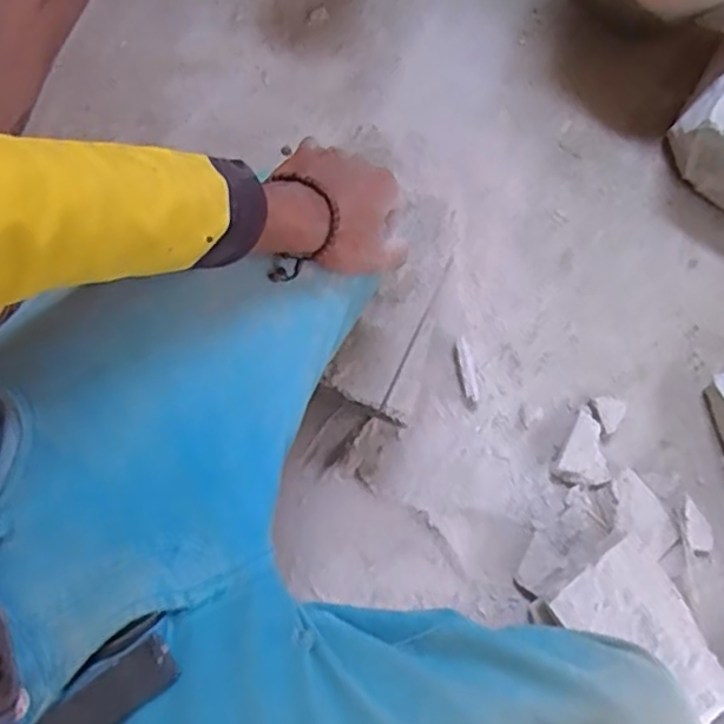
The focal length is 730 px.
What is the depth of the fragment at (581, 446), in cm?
70.3
